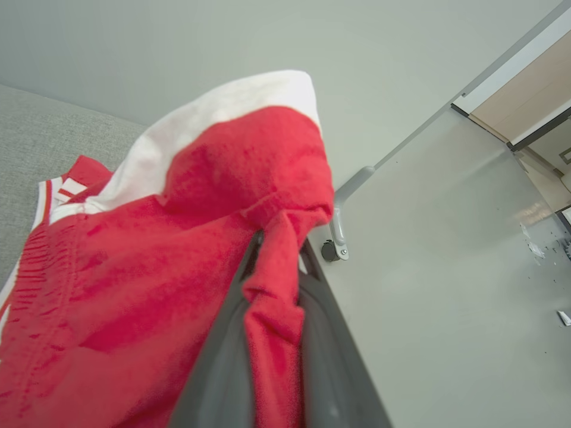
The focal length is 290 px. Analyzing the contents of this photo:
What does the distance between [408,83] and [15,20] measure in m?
0.70

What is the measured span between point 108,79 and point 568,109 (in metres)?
4.30

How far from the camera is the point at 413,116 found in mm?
689

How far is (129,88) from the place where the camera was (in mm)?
526

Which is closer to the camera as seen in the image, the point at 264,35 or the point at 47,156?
the point at 47,156

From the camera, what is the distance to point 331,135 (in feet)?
2.31

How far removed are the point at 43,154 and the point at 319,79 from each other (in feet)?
1.61

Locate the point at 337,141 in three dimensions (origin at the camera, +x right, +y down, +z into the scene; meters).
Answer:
(0.126, -0.177, 0.722)

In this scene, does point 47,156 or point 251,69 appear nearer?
point 47,156

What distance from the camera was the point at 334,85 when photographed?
591mm

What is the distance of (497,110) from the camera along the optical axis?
3163 millimetres

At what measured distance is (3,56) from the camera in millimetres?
437

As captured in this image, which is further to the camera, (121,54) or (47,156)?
(121,54)

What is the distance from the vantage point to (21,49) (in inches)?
17.09

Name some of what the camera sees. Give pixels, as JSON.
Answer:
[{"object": "red garment", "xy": [137, 286]}]

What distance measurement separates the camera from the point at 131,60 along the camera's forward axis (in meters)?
0.48

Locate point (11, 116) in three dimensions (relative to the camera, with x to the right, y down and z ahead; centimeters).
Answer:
(-22.1, -7.9, 21.6)

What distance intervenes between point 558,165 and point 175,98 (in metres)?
4.46
